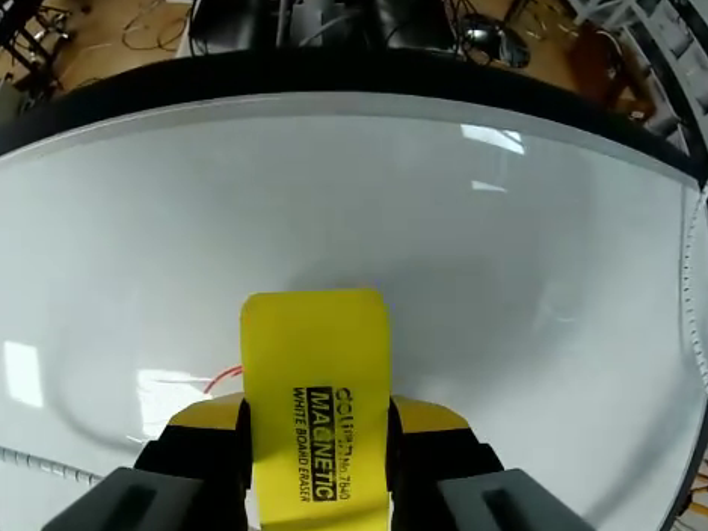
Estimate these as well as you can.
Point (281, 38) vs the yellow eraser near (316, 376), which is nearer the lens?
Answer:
yellow eraser near (316, 376)
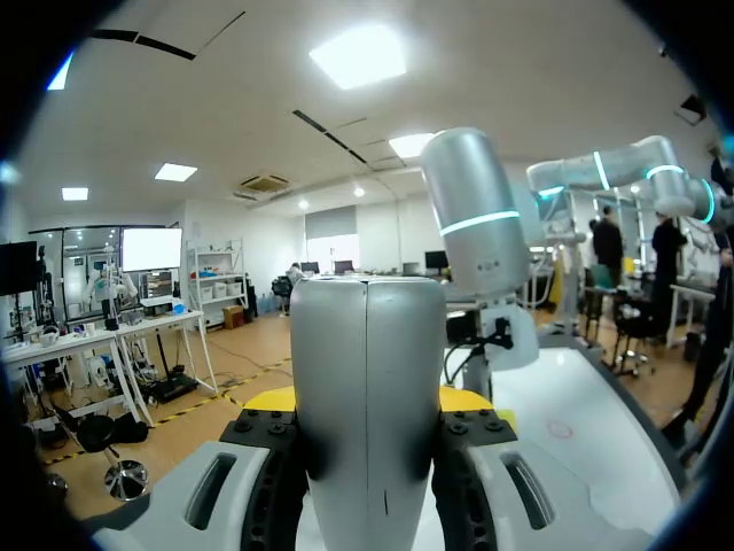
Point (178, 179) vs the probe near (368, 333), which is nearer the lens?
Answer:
probe near (368, 333)
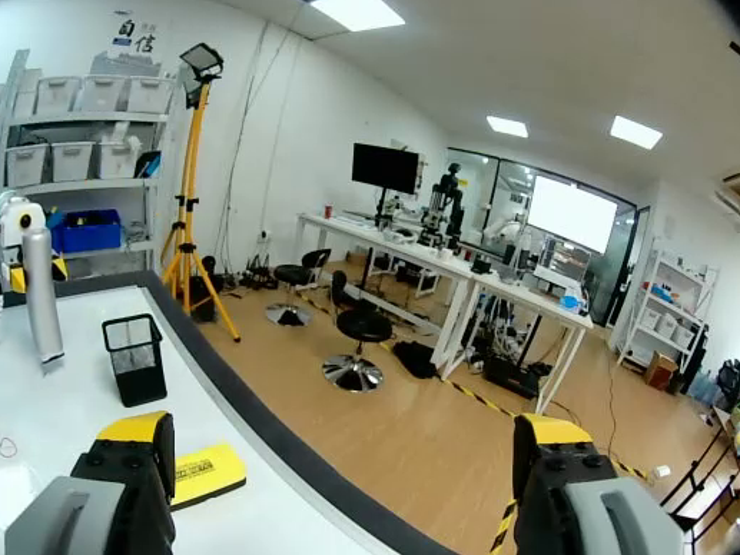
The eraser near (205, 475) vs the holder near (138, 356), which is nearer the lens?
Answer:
eraser
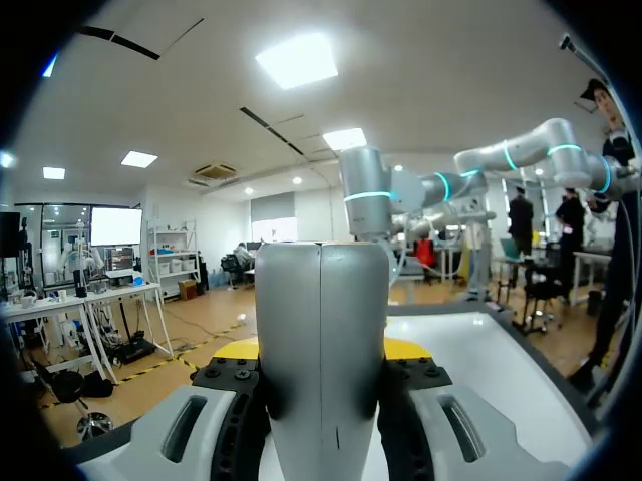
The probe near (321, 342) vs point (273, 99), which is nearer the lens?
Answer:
probe near (321, 342)
